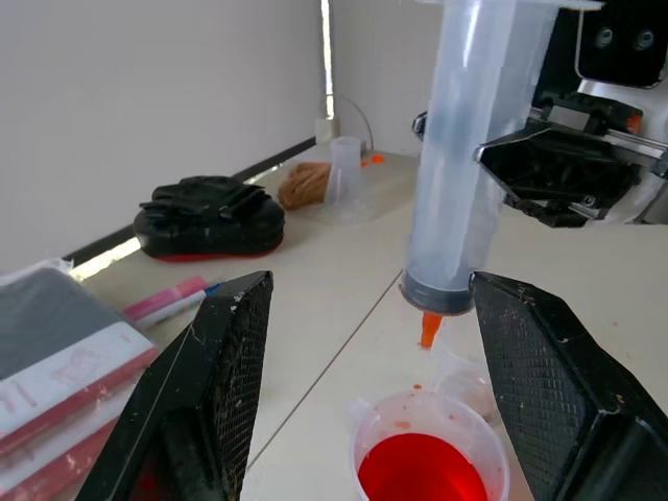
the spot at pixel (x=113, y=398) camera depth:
357 millimetres.
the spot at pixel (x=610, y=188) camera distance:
171 millimetres.
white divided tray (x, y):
No white divided tray in view.
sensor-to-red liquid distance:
298 millimetres.
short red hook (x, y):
Can't see any short red hook.
